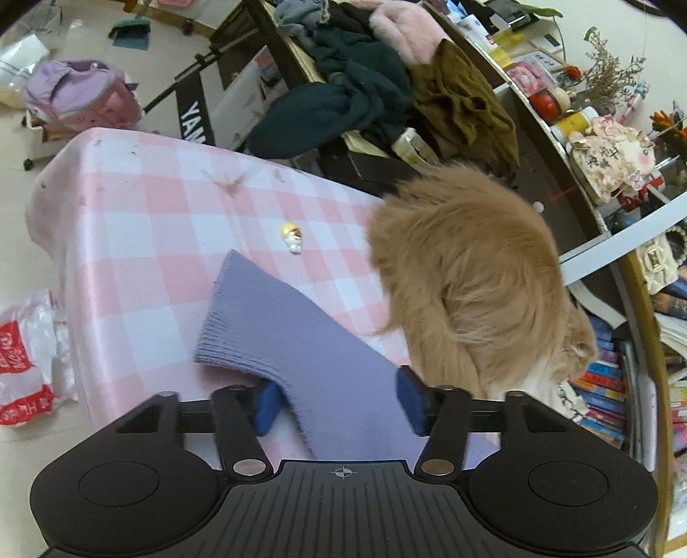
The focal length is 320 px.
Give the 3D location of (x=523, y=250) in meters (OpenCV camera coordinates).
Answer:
(0.177, -0.043, 0.282)

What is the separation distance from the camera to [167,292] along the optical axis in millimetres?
133

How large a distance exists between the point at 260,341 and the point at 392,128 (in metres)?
0.39

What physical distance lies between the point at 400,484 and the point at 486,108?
1.664 ft

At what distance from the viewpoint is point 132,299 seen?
0.12 metres

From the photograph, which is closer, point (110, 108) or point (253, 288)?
point (253, 288)

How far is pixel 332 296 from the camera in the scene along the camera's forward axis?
0.750ft

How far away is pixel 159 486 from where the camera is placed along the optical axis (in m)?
0.05

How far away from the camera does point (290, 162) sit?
0.38 m

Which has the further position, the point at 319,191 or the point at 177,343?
the point at 319,191

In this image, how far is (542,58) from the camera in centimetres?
58.9

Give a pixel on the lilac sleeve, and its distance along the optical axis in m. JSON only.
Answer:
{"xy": [275, 326], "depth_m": 0.154}

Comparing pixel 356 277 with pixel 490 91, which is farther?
pixel 490 91

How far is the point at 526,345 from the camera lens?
11.94 inches

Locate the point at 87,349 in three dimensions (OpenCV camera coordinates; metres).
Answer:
(-0.102, 0.022, 0.095)

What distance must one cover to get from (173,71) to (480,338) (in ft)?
5.73

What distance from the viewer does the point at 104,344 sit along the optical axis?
10.0cm

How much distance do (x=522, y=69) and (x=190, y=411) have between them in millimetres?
821

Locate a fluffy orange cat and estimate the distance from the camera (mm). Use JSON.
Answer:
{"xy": [464, 275], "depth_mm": 275}
